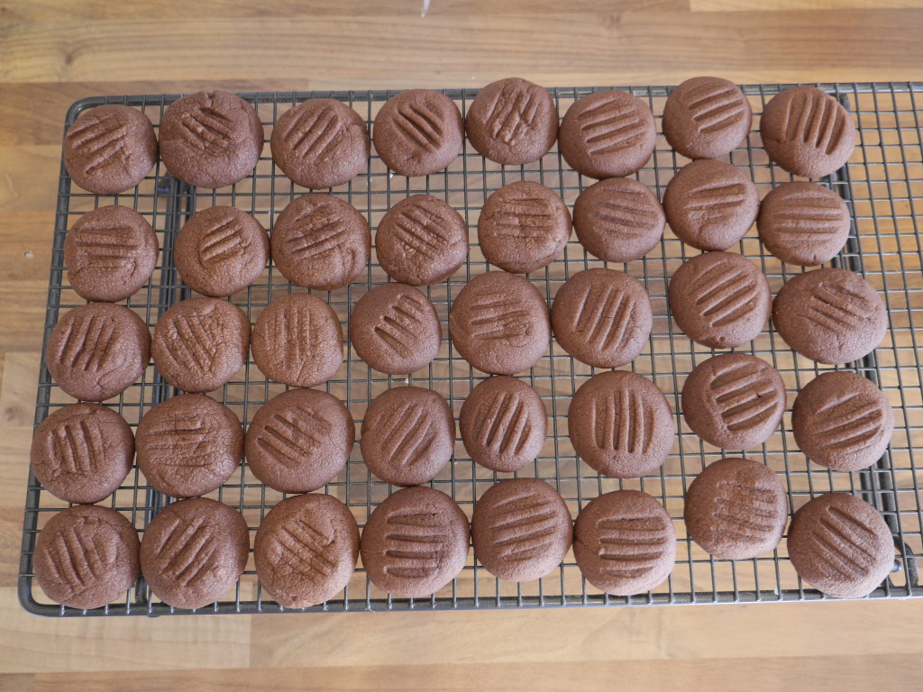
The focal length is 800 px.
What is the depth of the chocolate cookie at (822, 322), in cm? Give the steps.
Edge pixels: (771, 316), (887, 316)
True size ≈ 5.8 cm
Size in pixels = 887 − 771 = 116 px
Distance = focal length × true size ÷ size in pixels = 800 × 5.8 ÷ 116 = 40.0 cm
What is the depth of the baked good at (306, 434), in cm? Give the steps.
Edge pixels: (245, 439), (354, 439)
True size ≈ 5.2 cm
Size in pixels = 354 − 245 = 109 px
Distance = focal length × true size ÷ size in pixels = 800 × 5.2 ÷ 109 = 38.2 cm
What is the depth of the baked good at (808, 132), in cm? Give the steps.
Edge pixels: (760, 132), (856, 132)
True size ≈ 5.0 cm
Size in pixels = 856 − 760 = 96 px
Distance = focal length × true size ÷ size in pixels = 800 × 5.0 ÷ 96 = 41.7 cm
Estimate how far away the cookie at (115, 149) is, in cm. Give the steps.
Edge pixels: (62, 149), (157, 149)
True size ≈ 4.9 cm
Size in pixels = 157 − 62 = 95 px
Distance = focal length × true size ÷ size in pixels = 800 × 4.9 ÷ 95 = 41.3 cm
